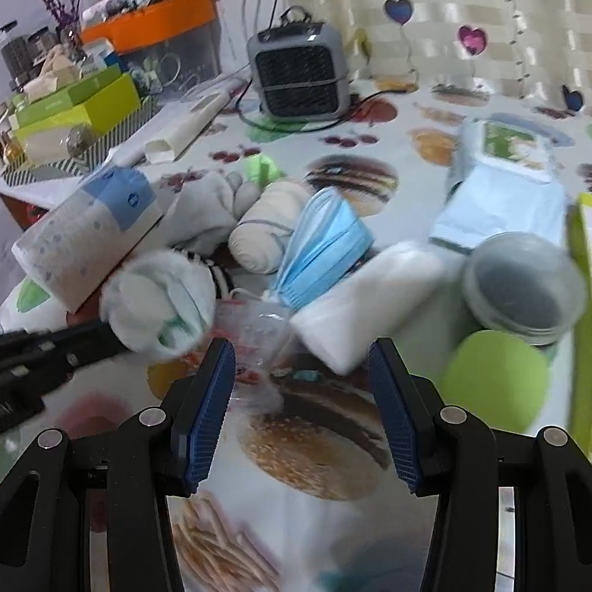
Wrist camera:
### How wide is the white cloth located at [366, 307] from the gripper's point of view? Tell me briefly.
About 1.7 inches.

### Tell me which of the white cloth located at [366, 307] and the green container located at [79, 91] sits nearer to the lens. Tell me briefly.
Should be the white cloth.

